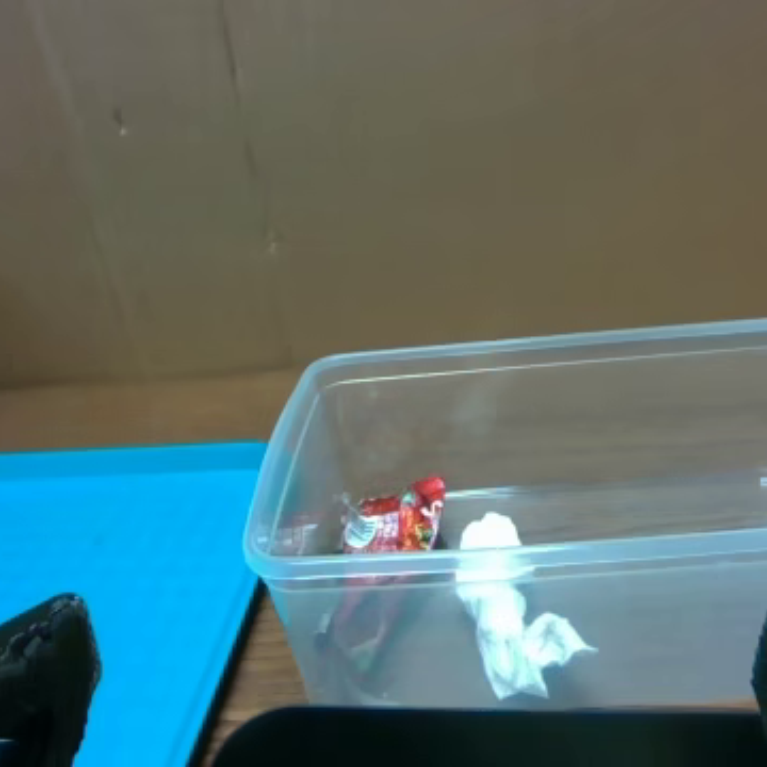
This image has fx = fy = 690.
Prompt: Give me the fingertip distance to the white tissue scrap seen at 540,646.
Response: 20.3 centimeters

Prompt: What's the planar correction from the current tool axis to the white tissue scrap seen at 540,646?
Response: right by 4.7 centimeters and down by 14.2 centimeters

